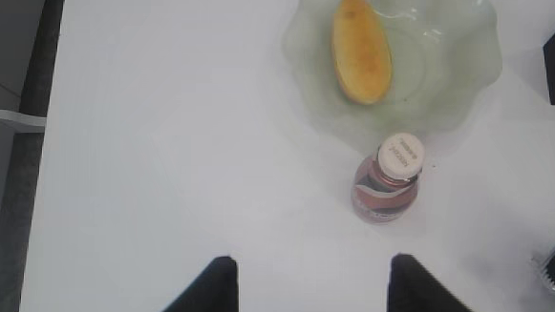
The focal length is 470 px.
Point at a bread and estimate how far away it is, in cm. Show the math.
Location: (359, 47)
Edges: (333, 53), (386, 45)
Size in the image = sqrt((386 - 333)^2 + (53 - 45)^2) = 54 px
Real size ≈ 5.3 cm
Distance from the camera = focal length * real size / size in the image = 470 * 5.3 / 54 = 46.1 cm
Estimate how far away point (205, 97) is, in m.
0.530
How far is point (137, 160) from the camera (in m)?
0.514
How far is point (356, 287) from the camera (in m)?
0.468
